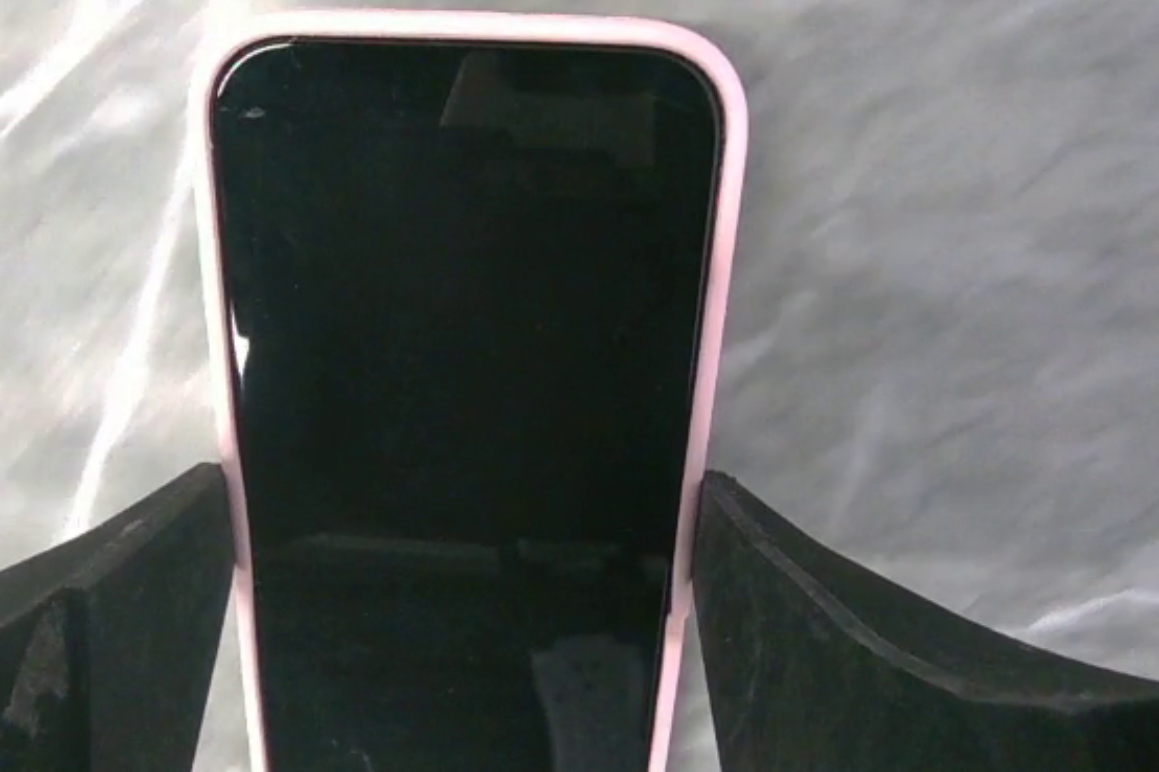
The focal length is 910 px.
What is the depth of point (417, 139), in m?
0.130
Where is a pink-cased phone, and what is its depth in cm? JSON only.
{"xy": [411, 26], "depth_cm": 12.7}
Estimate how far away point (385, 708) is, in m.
0.162
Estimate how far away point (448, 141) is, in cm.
13.0
